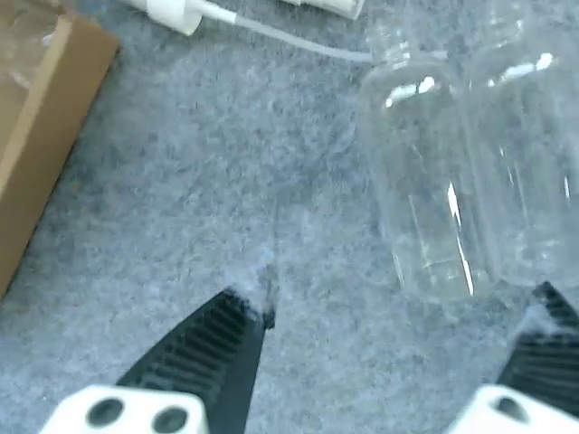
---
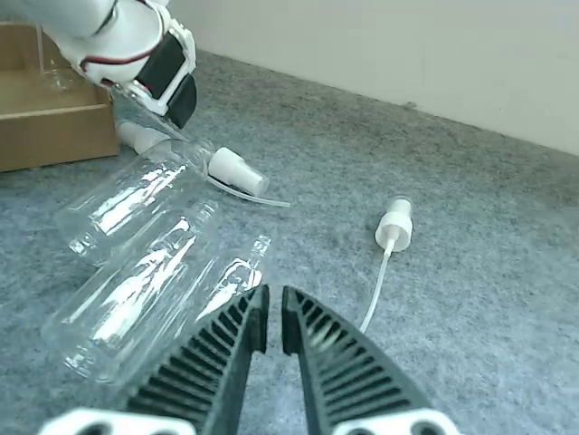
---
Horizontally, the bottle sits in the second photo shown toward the left.
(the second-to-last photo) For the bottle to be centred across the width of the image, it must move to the left.
